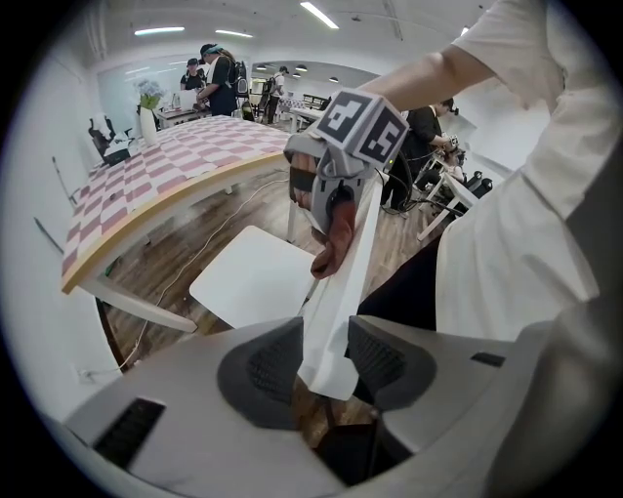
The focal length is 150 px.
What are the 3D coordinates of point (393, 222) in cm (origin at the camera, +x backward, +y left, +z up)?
(-169.2, -102.9, 34.0)

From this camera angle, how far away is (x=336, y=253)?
0.203 meters

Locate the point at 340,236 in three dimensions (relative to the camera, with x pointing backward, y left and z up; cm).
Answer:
(-19.9, -4.0, 1.7)

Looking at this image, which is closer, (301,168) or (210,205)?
(301,168)

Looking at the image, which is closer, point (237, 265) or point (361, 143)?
point (361, 143)

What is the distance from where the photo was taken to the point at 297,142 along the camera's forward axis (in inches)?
5.92

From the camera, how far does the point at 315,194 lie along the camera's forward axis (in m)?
0.164

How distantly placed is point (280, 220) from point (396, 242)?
1.233m

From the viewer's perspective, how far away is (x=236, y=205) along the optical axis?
1299 mm

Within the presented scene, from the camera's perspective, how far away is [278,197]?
148.1 cm

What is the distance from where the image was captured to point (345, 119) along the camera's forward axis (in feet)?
0.346

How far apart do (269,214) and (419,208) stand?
8.103 feet

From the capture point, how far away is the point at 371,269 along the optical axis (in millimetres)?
1174

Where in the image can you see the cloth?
(331, 326)

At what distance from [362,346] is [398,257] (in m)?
1.494

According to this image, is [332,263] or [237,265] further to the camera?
[237,265]

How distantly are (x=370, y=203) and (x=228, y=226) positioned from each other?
4.042 feet

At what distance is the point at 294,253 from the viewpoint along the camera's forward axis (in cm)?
60.5
